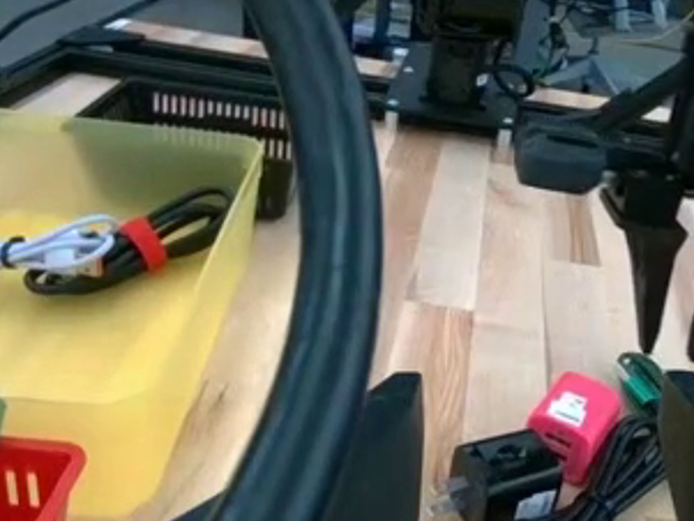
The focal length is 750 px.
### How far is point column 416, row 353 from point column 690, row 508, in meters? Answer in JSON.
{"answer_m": 0.334}

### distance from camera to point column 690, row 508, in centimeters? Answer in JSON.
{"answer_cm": 8.6}

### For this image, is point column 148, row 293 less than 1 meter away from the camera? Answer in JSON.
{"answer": true}

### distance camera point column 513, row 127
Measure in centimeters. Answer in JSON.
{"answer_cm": 69.8}

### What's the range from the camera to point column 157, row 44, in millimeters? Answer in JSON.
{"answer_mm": 816}

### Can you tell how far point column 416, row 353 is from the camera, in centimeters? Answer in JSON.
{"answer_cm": 42.0}

